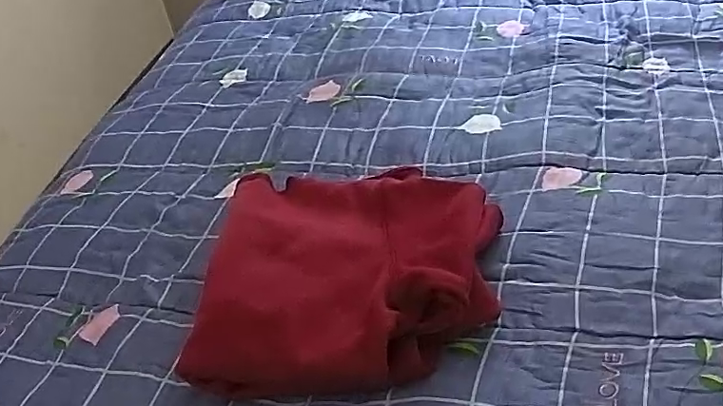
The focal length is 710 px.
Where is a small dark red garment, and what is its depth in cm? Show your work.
Position in the image: (335, 286)
Edges: (202, 288), (481, 277)
Apparent size = sqrt((481 - 202)^2 + (288 - 277)^2) = 279 px
Physical size ≈ 23.5 cm
Depth = focal length * physical size / apparent size = 710 * 23.5 / 279 = 59.8 cm
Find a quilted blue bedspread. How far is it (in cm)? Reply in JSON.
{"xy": [578, 55], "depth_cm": 86.5}
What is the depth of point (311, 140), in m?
0.853
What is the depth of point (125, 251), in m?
0.761
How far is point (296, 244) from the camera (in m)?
0.644
